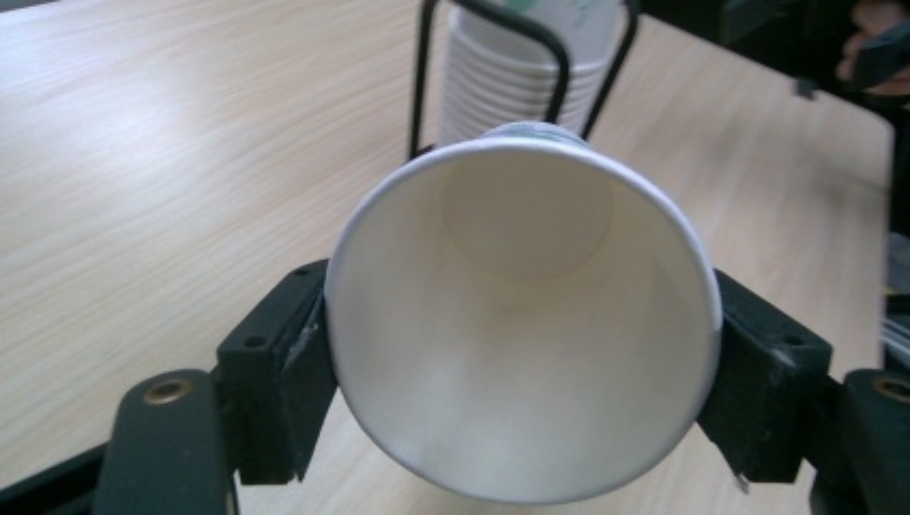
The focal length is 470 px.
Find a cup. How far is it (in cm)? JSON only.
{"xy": [526, 322], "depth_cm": 11.6}
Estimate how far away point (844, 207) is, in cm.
36.0
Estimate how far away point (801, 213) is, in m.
0.34
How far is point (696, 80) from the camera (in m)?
0.46
